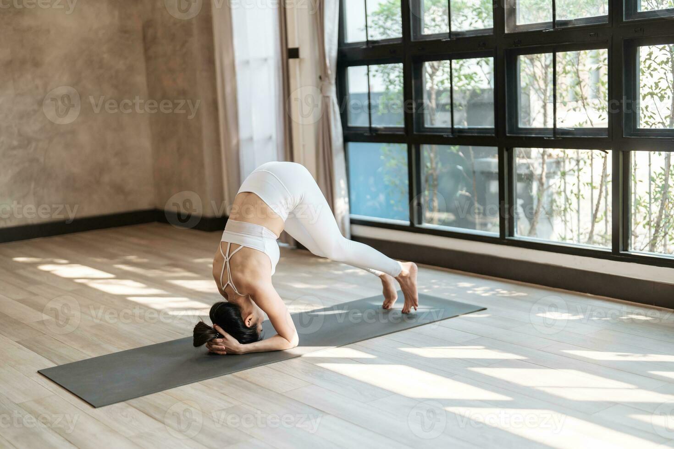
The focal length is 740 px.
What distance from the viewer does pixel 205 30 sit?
660 centimetres

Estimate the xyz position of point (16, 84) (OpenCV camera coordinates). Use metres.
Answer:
(-2.86, -1.25, 6.59)

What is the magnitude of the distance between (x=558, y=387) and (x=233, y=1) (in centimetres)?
441

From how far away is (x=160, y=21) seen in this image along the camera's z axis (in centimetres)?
701

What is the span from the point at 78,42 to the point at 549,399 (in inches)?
224

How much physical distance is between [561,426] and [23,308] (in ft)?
10.8

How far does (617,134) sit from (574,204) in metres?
0.53

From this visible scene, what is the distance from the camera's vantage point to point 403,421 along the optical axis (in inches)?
106

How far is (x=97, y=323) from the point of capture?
163 inches

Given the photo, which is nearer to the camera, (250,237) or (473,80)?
(250,237)

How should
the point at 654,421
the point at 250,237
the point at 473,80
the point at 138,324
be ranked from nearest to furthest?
1. the point at 654,421
2. the point at 250,237
3. the point at 138,324
4. the point at 473,80

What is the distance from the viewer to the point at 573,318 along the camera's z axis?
3865 mm

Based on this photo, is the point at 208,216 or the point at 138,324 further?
the point at 208,216

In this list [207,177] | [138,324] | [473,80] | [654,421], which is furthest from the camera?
[207,177]

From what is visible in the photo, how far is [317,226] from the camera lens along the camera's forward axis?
3.59 meters

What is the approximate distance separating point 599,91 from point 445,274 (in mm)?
1525

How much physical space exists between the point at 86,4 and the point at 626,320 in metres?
5.55

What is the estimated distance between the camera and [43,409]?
116 inches

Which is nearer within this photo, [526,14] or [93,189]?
[526,14]

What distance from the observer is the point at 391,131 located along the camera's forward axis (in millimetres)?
5402

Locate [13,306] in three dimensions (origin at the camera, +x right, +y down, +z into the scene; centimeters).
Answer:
(-199, 50, 454)

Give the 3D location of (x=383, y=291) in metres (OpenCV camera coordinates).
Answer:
(0.27, 0.39, 4.28)

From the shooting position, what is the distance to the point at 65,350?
12.1 feet
